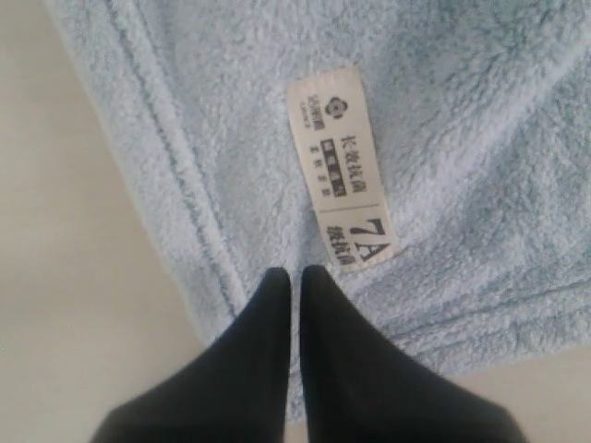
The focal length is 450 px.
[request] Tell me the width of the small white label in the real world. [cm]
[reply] Around 2.0 cm, I'd say.
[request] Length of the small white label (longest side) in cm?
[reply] About 5.8 cm.
